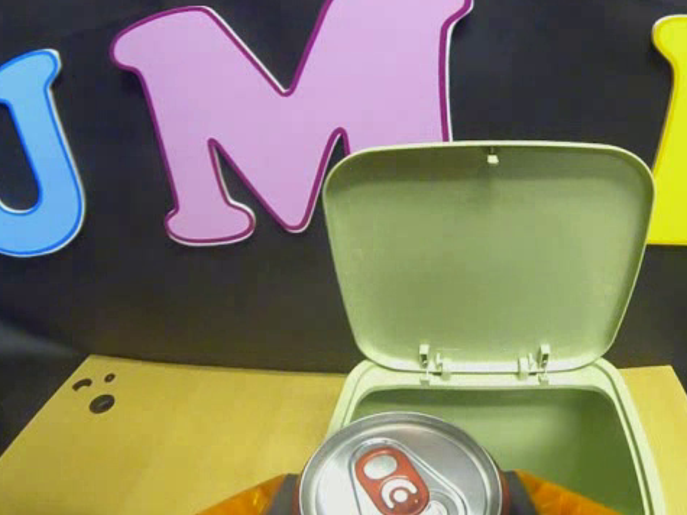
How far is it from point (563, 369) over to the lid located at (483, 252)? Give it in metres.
0.124
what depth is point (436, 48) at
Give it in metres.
0.352
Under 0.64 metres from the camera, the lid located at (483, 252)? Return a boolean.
True
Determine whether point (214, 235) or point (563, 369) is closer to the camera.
point (563, 369)
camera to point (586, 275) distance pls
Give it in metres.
0.257
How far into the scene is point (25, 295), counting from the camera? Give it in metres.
0.657
